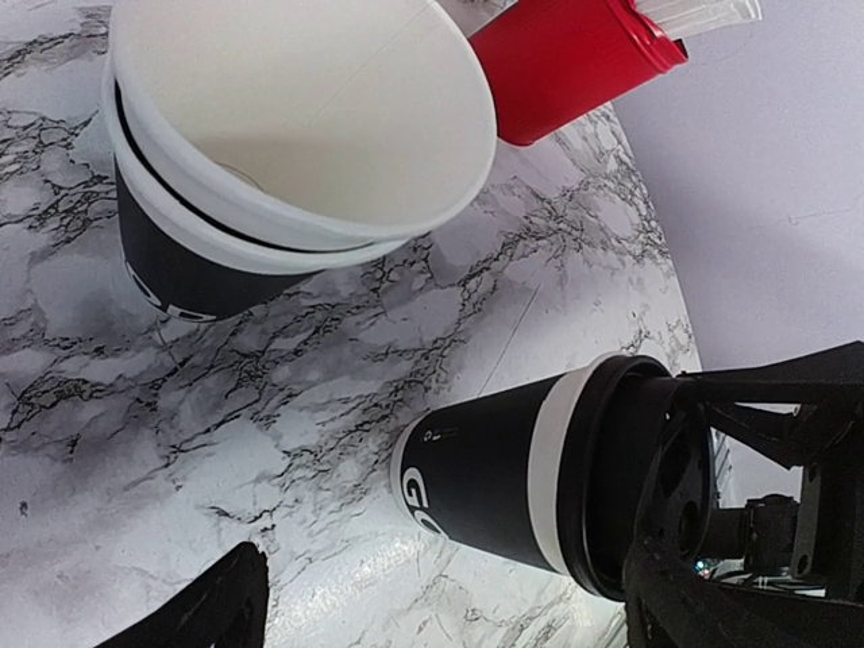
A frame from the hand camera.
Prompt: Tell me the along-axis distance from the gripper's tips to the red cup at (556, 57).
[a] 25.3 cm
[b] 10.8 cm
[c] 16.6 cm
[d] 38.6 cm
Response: [a] 25.3 cm

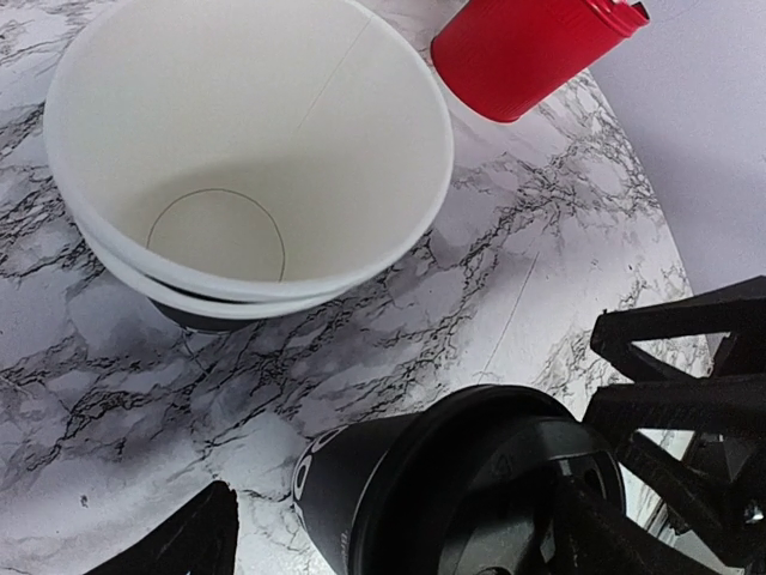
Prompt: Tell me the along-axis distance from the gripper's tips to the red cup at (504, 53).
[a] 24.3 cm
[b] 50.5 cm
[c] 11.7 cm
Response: [a] 24.3 cm

